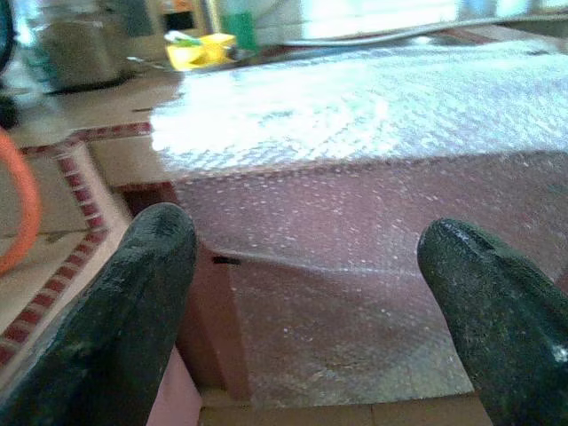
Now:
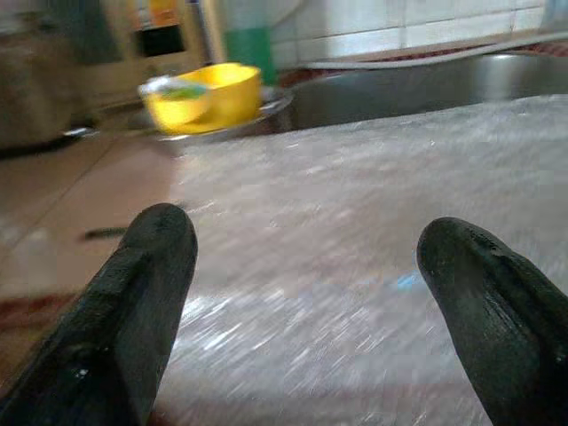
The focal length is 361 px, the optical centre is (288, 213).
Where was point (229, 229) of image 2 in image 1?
[203, 97]
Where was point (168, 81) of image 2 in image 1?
[178, 34]
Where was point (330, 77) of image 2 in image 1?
[300, 52]
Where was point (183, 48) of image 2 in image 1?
[193, 26]
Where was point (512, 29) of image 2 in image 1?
[442, 19]
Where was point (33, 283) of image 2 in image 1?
[111, 124]
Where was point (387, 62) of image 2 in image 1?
[344, 41]
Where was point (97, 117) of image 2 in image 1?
[136, 70]
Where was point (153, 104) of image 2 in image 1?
[169, 49]
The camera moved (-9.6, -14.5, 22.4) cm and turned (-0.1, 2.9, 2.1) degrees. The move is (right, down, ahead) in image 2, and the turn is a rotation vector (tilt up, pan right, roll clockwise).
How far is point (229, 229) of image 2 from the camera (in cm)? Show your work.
In image 1: (203, 97)
Lens distortion: small
With the camera's turn undone = (203, 97) rotated by (0.1, -2.9, -2.1) degrees = (179, 98)
Parallax in y = 98 - 229 = -131 px
Pixels from centre = 98 - 213 = -115 px
Depth = (focal length × move down - pixels from centre × move ahead) / parallax = (361 × (-14.5) - (-115) × 22.4) / (-131) = (-5234.5 - (-2576)) / (-131) = -2658.5 / (-131) = 20.3 cm
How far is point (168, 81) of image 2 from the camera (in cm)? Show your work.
In image 1: (178, 34)
Lens distortion: small
With the camera's turn undone = (178, 34) rotated by (0.1, -2.9, -2.1) degrees = (151, 35)
Parallax in y = 35 - 81 = -46 px
Pixels from centre = 35 - 213 = -178 px
Depth = (focal length × move down - pixels from centre × move ahead) / parallax = (361 × (-14.5) - (-178) × 22.4) / (-46) = (-5234.5 - (-3987.2)) / (-46) = -1247.3 / (-46) = 27.1 cm
